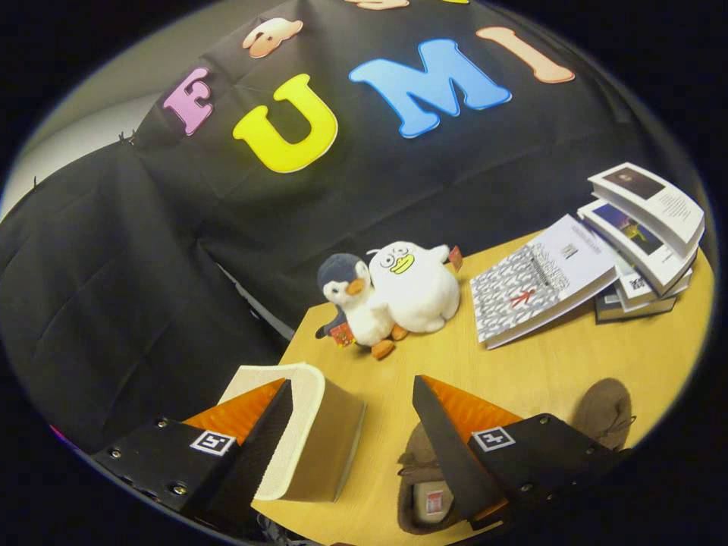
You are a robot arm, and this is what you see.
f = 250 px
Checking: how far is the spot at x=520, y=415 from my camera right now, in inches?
Maybe 8.5 inches.
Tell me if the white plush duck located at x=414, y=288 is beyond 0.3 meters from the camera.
yep
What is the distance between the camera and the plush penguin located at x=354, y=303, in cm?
44.9 centimeters.
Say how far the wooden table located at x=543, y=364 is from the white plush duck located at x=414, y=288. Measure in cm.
I get 25.0 centimeters.
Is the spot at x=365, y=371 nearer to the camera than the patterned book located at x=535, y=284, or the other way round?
the patterned book located at x=535, y=284
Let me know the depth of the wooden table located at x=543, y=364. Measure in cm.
About 25.2 centimeters.
